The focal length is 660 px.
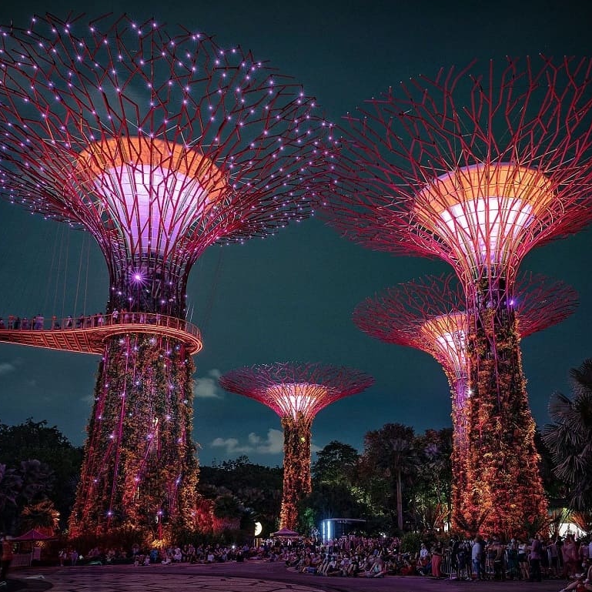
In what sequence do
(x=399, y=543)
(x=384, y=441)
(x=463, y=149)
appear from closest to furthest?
(x=463, y=149) < (x=399, y=543) < (x=384, y=441)

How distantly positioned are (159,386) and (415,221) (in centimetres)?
1204

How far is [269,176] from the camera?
24.2m

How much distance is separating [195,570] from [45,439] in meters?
44.0

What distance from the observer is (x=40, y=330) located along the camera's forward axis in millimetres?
28408

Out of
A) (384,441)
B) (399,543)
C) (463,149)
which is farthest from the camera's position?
(384,441)

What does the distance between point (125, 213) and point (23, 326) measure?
813cm

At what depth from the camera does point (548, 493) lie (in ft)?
122

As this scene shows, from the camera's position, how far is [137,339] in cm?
2649

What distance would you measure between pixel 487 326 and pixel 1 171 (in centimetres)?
1722

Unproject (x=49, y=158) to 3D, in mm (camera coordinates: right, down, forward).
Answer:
(-8198, -4586, 22006)

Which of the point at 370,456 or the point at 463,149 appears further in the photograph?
the point at 370,456

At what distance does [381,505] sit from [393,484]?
6.75 ft

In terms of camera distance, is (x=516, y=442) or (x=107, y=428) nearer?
(x=516, y=442)

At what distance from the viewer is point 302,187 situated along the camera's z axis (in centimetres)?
2534

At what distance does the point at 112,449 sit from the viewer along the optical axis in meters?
25.2

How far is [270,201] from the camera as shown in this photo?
2591 cm

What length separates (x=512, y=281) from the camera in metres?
20.2

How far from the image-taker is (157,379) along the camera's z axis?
86.6ft

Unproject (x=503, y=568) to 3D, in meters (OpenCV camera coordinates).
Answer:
(5.05, 6.63, 16.05)

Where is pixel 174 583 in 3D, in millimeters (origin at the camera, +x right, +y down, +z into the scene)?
(-2913, 6894, 15833)

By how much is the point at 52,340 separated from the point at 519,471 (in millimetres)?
20487

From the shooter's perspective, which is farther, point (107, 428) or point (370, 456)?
point (370, 456)
